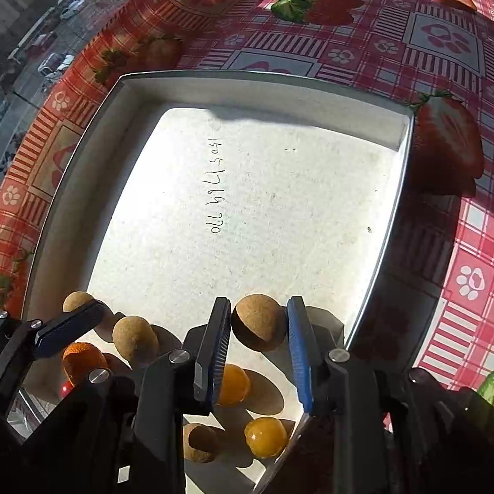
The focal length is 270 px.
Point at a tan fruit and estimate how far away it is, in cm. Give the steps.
Position in the image: (259, 322)
Edge pixels: (237, 303), (282, 342)
Span in pixels = sqrt((282 - 237)**2 + (342 - 303)**2) = 60 px
Real span ~ 2.7 cm
Depth = focal length * real span / span in pixels = 270 * 2.7 / 60 = 12.2 cm
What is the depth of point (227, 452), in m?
0.122
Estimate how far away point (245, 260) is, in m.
0.143
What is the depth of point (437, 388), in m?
0.059
